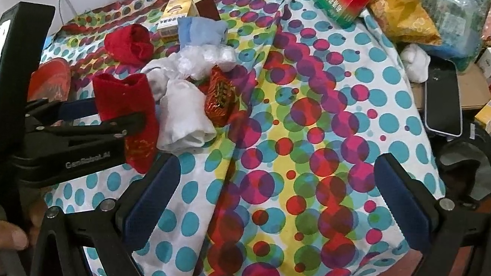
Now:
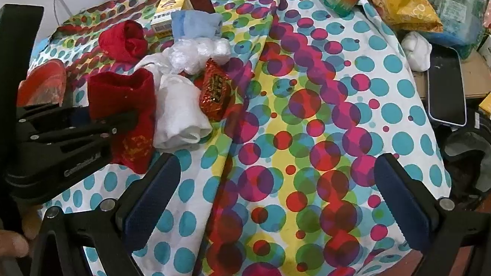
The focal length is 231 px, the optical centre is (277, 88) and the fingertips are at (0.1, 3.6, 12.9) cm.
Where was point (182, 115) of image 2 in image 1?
[188, 119]
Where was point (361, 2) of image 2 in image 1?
[362, 14]
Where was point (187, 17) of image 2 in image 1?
[194, 23]
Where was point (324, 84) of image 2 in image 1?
[324, 93]
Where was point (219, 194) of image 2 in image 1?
[222, 196]
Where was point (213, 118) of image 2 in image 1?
[217, 123]
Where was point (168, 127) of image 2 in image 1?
[174, 130]
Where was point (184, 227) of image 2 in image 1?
[187, 227]
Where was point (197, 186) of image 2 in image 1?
[200, 188]
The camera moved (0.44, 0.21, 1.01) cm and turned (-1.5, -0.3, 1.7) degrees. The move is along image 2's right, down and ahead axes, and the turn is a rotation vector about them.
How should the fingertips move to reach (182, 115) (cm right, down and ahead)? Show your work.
Match in image 1: (188, 119)
Lens distortion: small
Corrected for the turn = (188, 119) rotated by (1.5, 0.3, -1.7) degrees = (191, 115)
Parallax in x = 191 - 182 = 9 px, too small to triangulate
Depth by eye ≈ 19.5 cm
Right of the camera ≈ -8.6 cm
Down from the camera ≈ 2.4 cm
From the fingertips = (right, down, depth) - fingertips = (-8.6, 2.4, 19.5) - (0.1, 3.6, 12.9) = (-8.7, -1.2, 6.6) cm
Would the fingertips close on that exact spot? no
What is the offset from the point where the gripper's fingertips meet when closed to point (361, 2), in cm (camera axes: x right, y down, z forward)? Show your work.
Match in image 1: (362, 14)
Lens distortion: too large to triangulate
Depth by eye ≈ 28.8 cm
Right of the camera ≈ 11.5 cm
Down from the camera ≈ -11.8 cm
From the fingertips = (right, down, depth) - fingertips = (11.5, -11.8, 28.8) - (0.1, 3.6, 12.9) = (11.4, -15.4, 15.9) cm
Would the fingertips close on that exact spot? no
